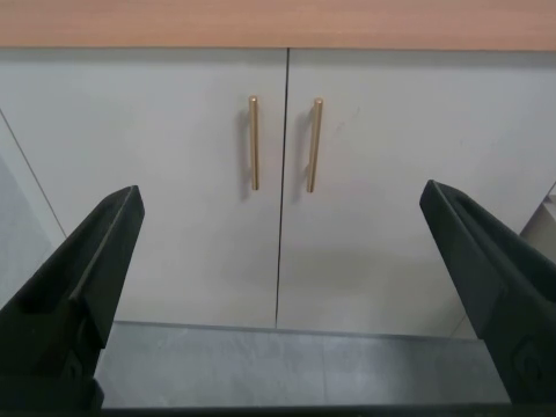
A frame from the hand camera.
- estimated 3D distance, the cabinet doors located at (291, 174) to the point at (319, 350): 22.4 inches
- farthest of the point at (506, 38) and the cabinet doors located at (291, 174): the cabinet doors located at (291, 174)
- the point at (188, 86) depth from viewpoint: 18.7 inches
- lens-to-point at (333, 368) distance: 36.5 inches
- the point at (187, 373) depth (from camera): 35.8 inches
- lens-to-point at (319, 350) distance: 37.7 inches
